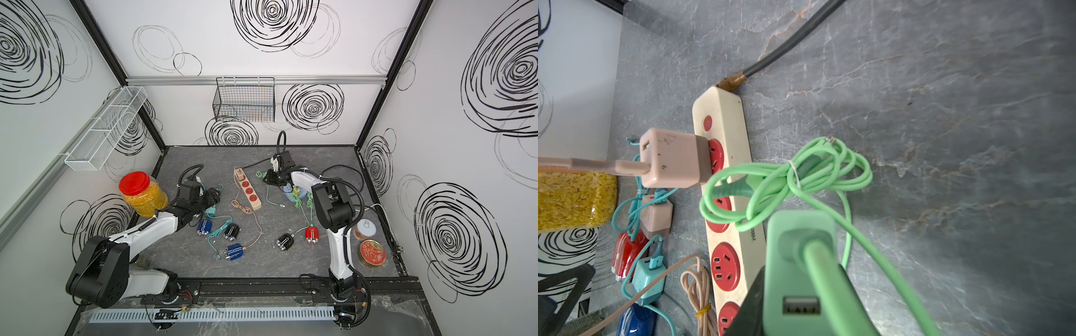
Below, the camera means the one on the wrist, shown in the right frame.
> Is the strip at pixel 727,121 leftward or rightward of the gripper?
left
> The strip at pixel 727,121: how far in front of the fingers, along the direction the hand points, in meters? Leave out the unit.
0.114
